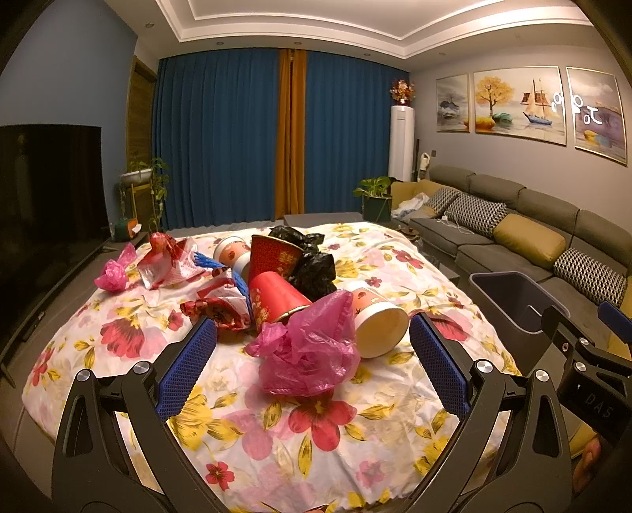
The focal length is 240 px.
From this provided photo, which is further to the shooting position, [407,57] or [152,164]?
[407,57]

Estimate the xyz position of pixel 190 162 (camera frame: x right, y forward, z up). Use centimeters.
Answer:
(-155.2, 259.4, 111.9)

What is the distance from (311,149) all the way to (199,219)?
1739 mm

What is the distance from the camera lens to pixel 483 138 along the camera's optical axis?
6.375ft

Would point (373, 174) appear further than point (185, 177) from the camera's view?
Yes

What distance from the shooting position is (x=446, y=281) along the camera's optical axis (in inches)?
16.17

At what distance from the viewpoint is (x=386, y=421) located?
0.588ft

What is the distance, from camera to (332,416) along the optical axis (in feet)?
0.61

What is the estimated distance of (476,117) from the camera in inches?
76.72

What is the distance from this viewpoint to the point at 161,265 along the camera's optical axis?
344 mm

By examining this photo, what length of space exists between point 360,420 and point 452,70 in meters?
3.53

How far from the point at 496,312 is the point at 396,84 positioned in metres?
3.58

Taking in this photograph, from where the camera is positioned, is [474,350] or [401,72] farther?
[401,72]

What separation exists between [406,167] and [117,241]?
3.40 metres

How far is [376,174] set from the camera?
328.1cm

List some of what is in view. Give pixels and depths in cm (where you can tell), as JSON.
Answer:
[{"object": "crumpled pink plastic bag", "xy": [312, 351], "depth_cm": 19.1}, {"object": "flowered cloth", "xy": [316, 434], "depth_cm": 16.8}, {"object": "black bag", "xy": [312, 261], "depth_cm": 31.4}, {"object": "white paper cup", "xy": [379, 324], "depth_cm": 23.3}, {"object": "television", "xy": [47, 190]}]

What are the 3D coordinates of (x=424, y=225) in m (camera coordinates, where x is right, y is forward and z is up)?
(0.950, 1.904, 0.217)

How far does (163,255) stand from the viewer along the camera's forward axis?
0.34 meters
